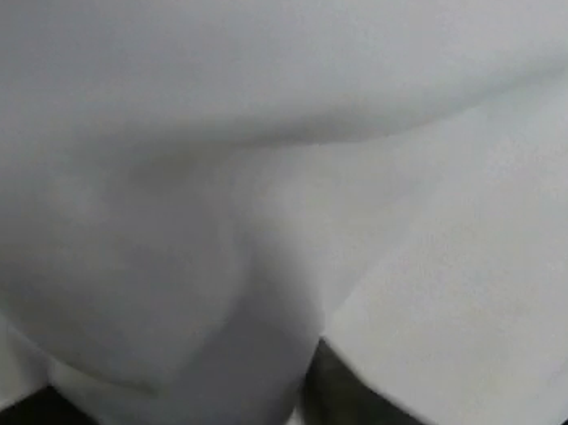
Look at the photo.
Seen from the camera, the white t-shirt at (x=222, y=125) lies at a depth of 11 cm.
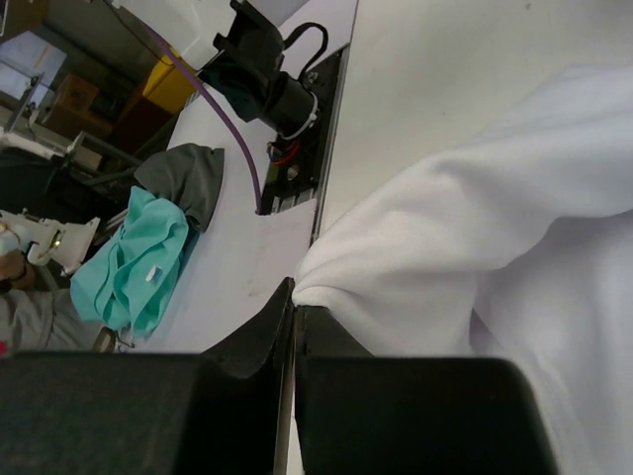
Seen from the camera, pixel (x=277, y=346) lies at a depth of 8 cm.
